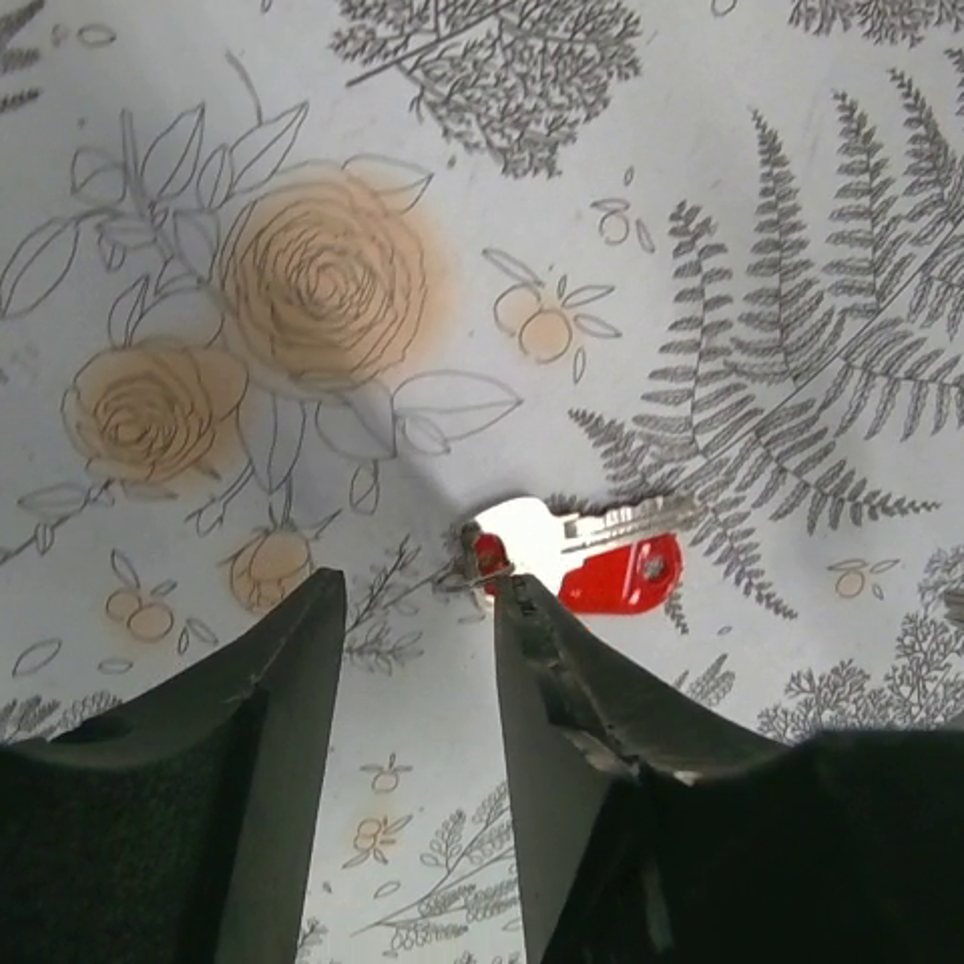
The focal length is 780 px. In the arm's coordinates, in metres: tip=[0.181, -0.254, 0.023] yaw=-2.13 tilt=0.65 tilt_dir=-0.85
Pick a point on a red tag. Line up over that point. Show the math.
Red tag: at (607, 585)
Spot straight below the gripper: (401, 564)
Gap right in the picture ≈ 0.046 m
Gap up in the picture ≈ -0.008 m
Picture right, in the arm's axes = (cos(yaw), sin(yaw)) = (cos(-2.13), sin(-2.13)) = (-0.531, -0.848)
Picture up, in the arm's axes = (-sin(yaw), cos(yaw)) = (0.848, -0.531)
Move = gap right × picture right + gap up × picture up = 0.046 × (-0.531, -0.848) + (-0.008) × (0.848, -0.531) = (-0.031, -0.035) m
Goal = tip + move = (0.181, -0.254) + (-0.031, -0.035) = (0.150, -0.289) m
Length of the move = √((-0.031)² + (-0.035)²) = 0.047 m
Lined up to begin with (within 0.02 m)? 0.047 ≥ 0.02, so no
